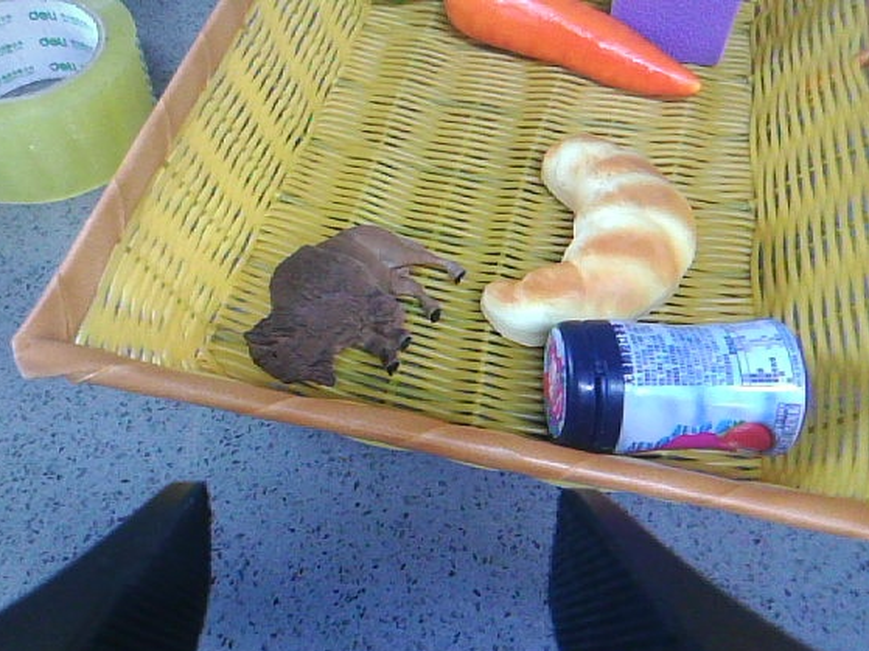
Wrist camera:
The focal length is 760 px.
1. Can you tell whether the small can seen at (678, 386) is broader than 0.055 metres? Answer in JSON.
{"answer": false}
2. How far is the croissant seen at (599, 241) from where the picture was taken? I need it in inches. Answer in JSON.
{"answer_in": 11.9}
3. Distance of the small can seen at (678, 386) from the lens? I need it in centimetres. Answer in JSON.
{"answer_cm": 25.5}
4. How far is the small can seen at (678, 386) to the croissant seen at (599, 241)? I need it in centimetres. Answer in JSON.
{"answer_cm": 7.3}
